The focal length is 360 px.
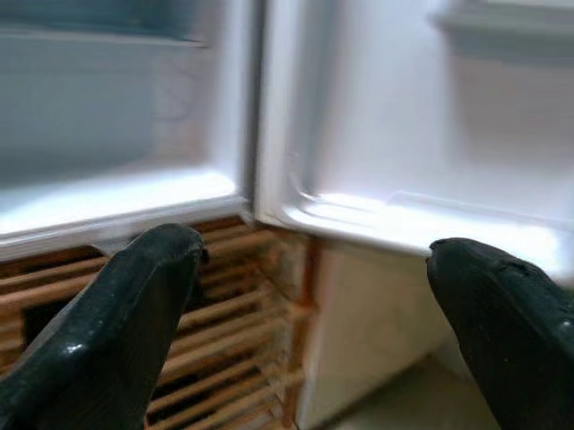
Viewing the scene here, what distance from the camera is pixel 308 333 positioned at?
639mm

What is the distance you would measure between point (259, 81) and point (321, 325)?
16.11 inches

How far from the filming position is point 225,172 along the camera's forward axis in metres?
0.51

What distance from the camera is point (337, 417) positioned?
2.594 ft

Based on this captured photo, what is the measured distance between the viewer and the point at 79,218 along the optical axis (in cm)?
41.8

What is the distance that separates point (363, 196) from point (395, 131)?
8.2 centimetres

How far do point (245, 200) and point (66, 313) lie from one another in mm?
429

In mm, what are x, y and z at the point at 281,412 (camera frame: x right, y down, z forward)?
(-10, 396, 706)

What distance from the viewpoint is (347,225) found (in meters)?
0.40

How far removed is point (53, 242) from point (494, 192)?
473mm

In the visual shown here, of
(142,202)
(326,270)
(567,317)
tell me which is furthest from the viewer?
(326,270)

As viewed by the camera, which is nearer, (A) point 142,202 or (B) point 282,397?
(A) point 142,202

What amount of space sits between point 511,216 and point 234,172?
0.33m

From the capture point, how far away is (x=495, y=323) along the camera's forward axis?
0.07m

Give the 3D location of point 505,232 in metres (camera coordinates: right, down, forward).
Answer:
(0.225, 0.023, 0.370)

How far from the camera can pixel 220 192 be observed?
48.4 cm

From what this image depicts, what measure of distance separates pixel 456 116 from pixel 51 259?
454mm

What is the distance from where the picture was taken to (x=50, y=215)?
1.384 feet

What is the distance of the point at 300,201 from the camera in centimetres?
42.4

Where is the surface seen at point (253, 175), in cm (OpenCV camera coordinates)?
(-4.3, -4.6, 47.3)

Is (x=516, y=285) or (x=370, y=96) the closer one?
(x=516, y=285)

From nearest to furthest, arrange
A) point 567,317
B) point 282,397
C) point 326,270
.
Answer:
point 567,317 → point 326,270 → point 282,397

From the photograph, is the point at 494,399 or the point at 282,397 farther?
the point at 282,397
